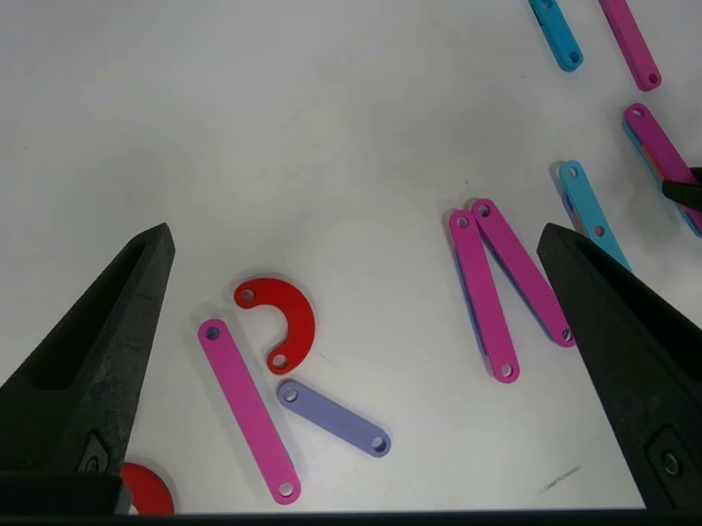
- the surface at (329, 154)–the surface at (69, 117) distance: 18.4 cm
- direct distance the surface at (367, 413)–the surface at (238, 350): 10.1 cm
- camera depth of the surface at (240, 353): 31.9 cm
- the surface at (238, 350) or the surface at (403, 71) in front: The surface at (238, 350)
